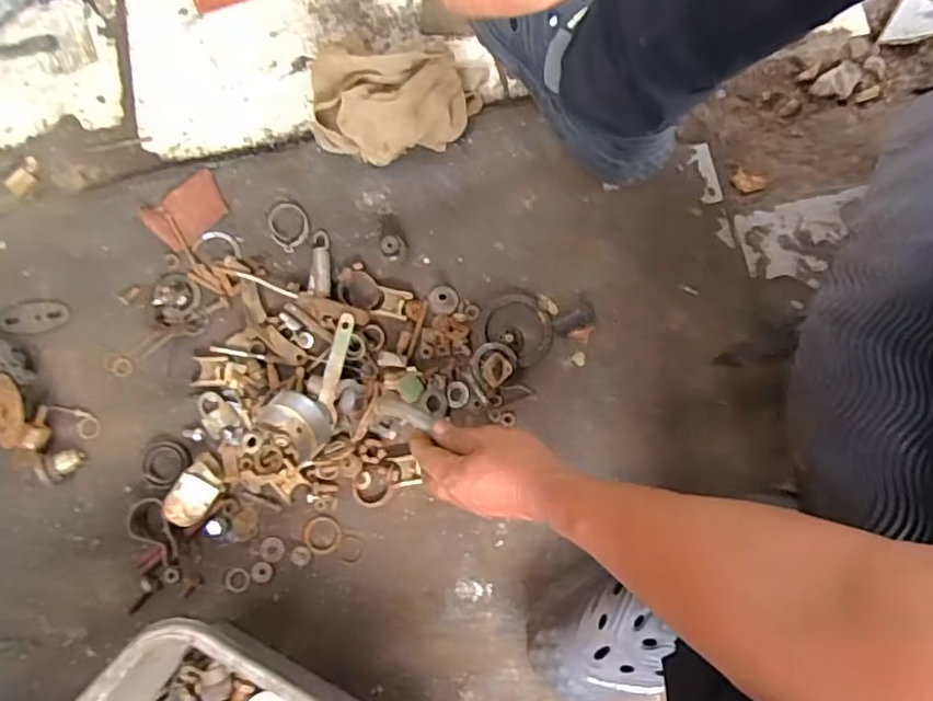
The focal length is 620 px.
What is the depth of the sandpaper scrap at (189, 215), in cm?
63.4
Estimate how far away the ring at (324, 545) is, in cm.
59.5
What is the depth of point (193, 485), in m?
0.564
